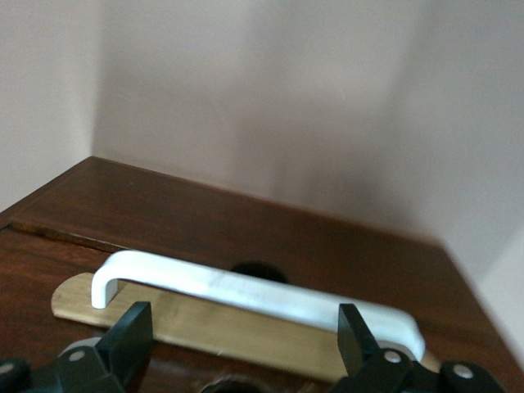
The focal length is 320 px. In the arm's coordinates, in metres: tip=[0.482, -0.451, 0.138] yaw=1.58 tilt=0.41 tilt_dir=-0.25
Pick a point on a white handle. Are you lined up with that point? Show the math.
White handle: at (286, 302)
Where the gripper would land: (270, 193)
Error right in the image ≈ 0.022 m
Error up in the image ≈ 0.015 m (measured in the arm's xy plane; from this camera angle, the point appears below the landing spot)
Image right, in the arm's axes = (cos(yaw), sin(yaw)) = (cos(1.58), sin(1.58)) = (-0.009, 1.000)
Image up, in the arm's axes = (-sin(yaw), cos(yaw)) = (-1.000, -0.009)
Move = error right × image right + error up × image up = 0.022 × (-0.009, 1.000) + 0.015 × (-1.000, -0.009) = (-0.015, 0.022) m
Goal = tip + move = (0.482, -0.451) + (-0.015, 0.022) = (0.467, -0.429) m
Length of the move = √((-0.015)² + 0.022²) = 0.027 m
Lined up (within 0.02 m)? 0.027 ≥ 0.02, so no
